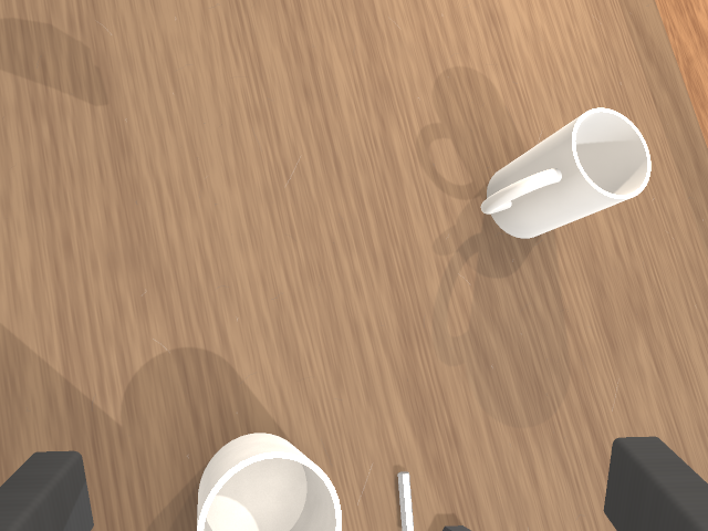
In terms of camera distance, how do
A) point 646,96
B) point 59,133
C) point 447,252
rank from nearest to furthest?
point 59,133 < point 447,252 < point 646,96

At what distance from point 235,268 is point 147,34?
0.608 ft

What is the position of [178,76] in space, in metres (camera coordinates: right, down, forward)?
(-0.129, -0.139, 0.356)

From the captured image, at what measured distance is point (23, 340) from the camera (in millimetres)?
294

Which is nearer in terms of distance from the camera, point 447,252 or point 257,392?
point 257,392

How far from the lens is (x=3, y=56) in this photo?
1.061 feet

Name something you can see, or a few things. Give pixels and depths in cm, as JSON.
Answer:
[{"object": "mug", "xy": [570, 187], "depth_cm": 33.0}]

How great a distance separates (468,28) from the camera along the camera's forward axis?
44.7 centimetres

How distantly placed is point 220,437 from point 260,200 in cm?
16.6

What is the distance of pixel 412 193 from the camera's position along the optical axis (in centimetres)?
39.4

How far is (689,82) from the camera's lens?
601 mm

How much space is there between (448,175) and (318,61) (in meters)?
0.142

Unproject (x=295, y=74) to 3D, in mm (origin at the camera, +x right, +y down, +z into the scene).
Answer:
(-46, -152, 385)

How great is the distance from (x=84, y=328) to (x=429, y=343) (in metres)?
0.238

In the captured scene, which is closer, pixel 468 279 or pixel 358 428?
pixel 358 428

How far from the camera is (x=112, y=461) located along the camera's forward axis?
295 millimetres

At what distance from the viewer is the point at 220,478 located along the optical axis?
0.783 ft

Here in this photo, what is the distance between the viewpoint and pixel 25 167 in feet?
1.029
